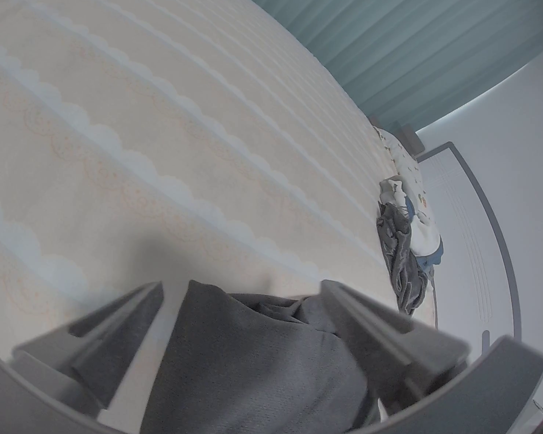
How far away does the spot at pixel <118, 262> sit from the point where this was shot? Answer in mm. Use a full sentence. The estimated depth of the spot at pixel <118, 262> from the camera is 79 mm.
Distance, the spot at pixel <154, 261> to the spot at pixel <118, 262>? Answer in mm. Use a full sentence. From the spot at pixel <154, 261> to the spot at pixel <118, 262> it is 19 mm.
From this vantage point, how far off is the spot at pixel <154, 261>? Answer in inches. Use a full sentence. The z-distance from the camera to the spot at pixel <154, 261> is 3.7 in.
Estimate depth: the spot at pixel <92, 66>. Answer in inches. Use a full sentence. From the lens, the spot at pixel <92, 66> is about 3.0 in away.
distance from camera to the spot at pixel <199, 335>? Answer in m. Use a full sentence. The z-distance from the camera to the spot at pixel <199, 335> is 0.086 m.
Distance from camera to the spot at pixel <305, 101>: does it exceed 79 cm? no
